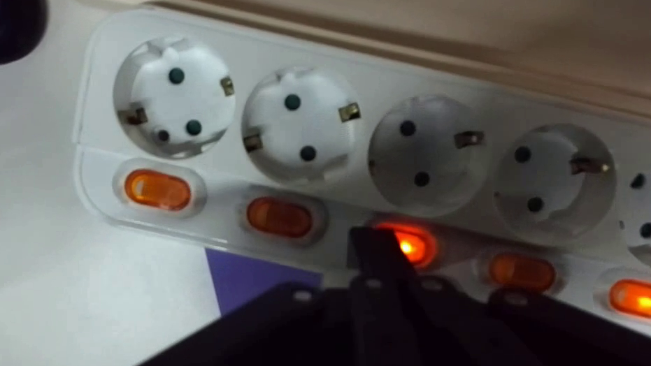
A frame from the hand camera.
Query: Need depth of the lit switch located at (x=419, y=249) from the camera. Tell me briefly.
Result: Looks like 6.9 in.
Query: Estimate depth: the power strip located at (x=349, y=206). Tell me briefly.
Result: The power strip located at (x=349, y=206) sits about 6.8 in away.
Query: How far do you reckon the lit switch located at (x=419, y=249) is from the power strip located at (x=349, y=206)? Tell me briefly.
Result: Estimated: 1.1 in.
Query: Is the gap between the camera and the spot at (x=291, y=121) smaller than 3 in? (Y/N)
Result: N
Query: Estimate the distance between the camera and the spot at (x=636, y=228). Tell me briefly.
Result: Roughly 7.6 in.
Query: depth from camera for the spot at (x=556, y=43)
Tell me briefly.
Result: About 8.1 in from the camera.
